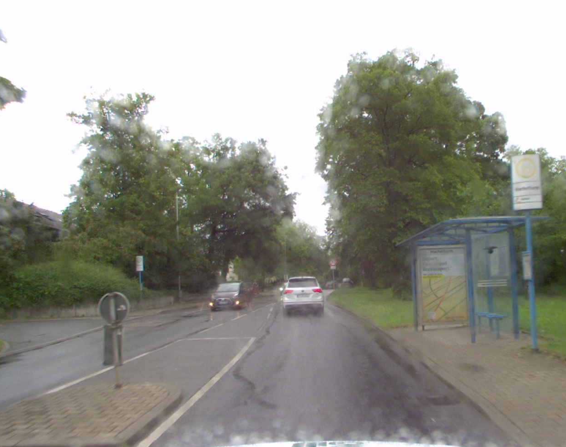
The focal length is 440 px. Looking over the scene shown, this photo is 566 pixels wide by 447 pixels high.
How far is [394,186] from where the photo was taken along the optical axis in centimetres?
2313

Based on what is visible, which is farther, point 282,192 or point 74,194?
point 282,192

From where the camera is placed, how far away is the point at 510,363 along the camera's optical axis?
20.4ft

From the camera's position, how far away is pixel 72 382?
6.75 meters

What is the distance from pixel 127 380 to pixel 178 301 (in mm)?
28871

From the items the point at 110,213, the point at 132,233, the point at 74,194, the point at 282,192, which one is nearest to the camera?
the point at 132,233

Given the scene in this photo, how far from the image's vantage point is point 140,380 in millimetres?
6237

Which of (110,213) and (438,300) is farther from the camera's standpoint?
(110,213)

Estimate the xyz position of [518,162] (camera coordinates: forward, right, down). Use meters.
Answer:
(7.25, 3.97, -0.99)

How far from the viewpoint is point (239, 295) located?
83.3 feet

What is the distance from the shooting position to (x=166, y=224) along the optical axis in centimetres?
3348

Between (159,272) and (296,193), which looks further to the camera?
(296,193)

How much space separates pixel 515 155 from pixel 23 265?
82.5 ft

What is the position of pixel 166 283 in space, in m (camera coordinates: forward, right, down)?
(38.21, -9.70, 5.13)

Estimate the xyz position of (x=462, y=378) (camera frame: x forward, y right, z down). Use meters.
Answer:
(5.59, 2.43, 2.05)

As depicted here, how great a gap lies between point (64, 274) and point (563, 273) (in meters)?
45.1

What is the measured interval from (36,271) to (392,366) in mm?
20700

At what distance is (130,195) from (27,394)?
31.9m

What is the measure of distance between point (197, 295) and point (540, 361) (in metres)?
34.9

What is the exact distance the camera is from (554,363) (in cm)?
593

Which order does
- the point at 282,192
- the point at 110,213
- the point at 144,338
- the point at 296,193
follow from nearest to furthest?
the point at 144,338 < the point at 110,213 < the point at 282,192 < the point at 296,193

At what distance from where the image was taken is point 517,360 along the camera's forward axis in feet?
20.8

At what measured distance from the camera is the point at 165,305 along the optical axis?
31.6m
